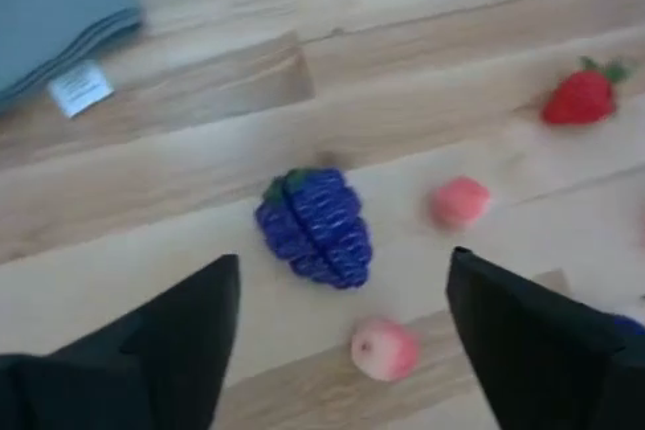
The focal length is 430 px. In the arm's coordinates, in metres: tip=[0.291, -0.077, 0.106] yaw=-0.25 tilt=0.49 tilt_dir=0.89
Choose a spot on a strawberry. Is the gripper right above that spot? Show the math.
Strawberry: pixel (580, 105)
Spot straight below the gripper: (284, 256)
Gap right in the picture ≈ 0.172 m
Gap up in the picture ≈ 0.082 m
Picture right, in the arm's axes = (cos(yaw), sin(yaw)) = (cos(-0.25), sin(-0.25)) = (0.969, -0.247)
Picture up, in the arm's axes = (-sin(yaw), cos(yaw)) = (0.247, 0.969)
Move = gap right × picture right + gap up × picture up = 0.172 × (0.969, -0.247) + 0.082 × (0.247, 0.969) = (0.187, 0.037) m
Goal = tip + move = (0.291, -0.077) + (0.187, 0.037) = (0.478, -0.040) m
Distance to move = √(0.187² + 0.037²) = 0.191 m
Lined up (within 0.02 m)? 0.191 ≥ 0.02, so no
